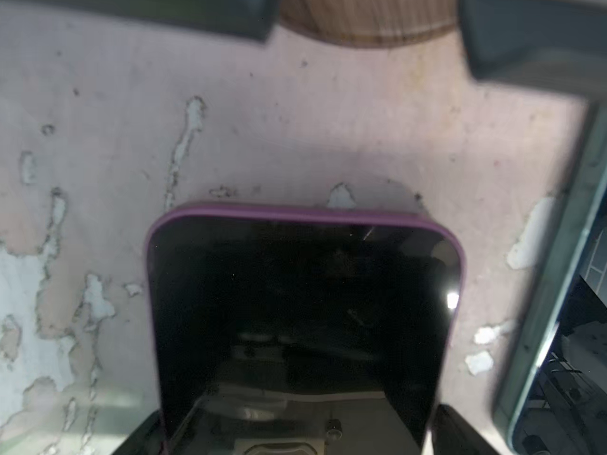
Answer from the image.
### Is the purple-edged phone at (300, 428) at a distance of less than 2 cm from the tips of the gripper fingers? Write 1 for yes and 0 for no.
1

